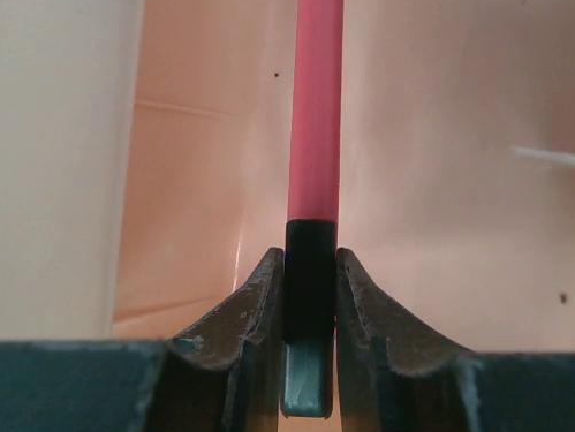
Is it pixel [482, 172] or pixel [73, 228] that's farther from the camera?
Pixel [482, 172]

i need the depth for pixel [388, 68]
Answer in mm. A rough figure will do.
214 mm

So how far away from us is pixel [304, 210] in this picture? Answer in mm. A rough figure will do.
128 mm

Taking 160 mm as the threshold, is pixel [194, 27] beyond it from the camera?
Yes

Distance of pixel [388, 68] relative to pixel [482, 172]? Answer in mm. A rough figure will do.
68 mm

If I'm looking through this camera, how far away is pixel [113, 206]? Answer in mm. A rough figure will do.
142 mm

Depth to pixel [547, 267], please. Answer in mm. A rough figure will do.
175 mm

